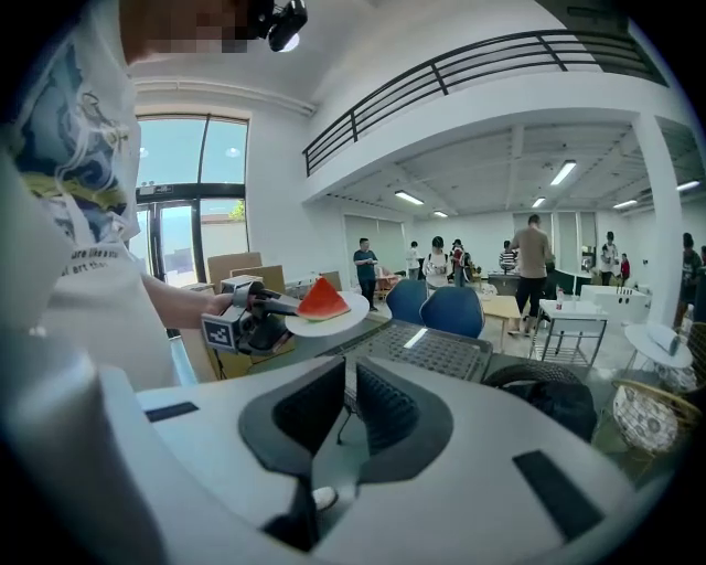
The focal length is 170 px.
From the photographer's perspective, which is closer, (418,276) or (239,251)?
(239,251)

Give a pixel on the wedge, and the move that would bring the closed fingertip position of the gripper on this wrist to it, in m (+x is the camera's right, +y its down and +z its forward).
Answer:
[323, 298], offset (-0.040, -0.019, 0.170)

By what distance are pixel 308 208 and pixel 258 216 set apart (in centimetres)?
114.4

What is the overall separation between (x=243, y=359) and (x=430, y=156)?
3777 mm

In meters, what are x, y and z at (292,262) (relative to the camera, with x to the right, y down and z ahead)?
(-1.272, -0.351, 3.480)

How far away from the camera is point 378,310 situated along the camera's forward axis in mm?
3804

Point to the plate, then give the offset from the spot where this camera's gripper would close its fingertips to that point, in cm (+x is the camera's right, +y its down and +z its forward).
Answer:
(343, 317), offset (-0.7, 1.2, 16.9)

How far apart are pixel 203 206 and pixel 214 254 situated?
36.90 inches

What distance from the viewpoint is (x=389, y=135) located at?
1.71m

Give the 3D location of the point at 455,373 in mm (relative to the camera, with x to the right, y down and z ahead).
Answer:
(383, 354, 515)

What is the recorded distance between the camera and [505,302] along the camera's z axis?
154.4 centimetres

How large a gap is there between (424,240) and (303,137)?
5.34m

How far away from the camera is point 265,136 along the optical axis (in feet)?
8.91

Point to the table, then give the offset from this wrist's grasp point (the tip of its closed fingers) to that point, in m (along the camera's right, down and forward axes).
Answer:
(426, 349), offset (0.356, 0.281, 0.607)

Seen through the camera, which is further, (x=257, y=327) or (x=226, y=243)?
(x=226, y=243)

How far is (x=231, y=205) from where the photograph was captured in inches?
107.14

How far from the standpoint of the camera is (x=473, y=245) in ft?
16.51

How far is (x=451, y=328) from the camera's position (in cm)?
102.3

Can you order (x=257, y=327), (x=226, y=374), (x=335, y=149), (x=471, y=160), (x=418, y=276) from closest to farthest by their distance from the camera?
1. (x=257, y=327)
2. (x=226, y=374)
3. (x=471, y=160)
4. (x=335, y=149)
5. (x=418, y=276)

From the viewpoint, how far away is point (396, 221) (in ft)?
19.31
